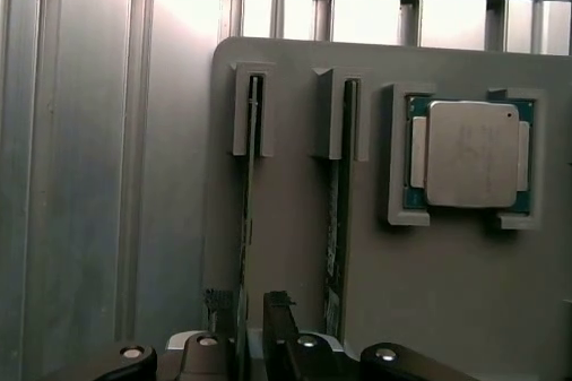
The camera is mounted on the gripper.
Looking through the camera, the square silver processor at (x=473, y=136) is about 0.18m away.
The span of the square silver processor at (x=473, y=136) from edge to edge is 0.04m.
